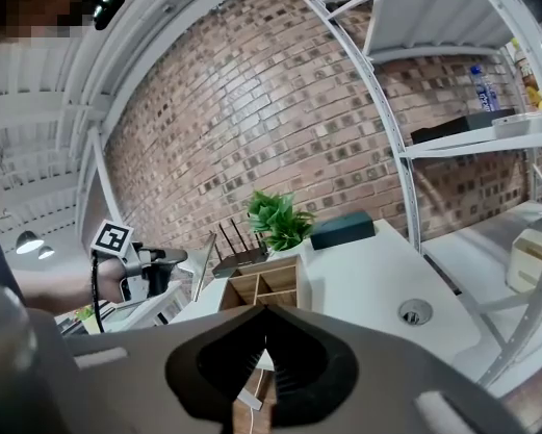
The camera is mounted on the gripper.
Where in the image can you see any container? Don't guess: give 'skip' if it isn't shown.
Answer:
(269, 277)
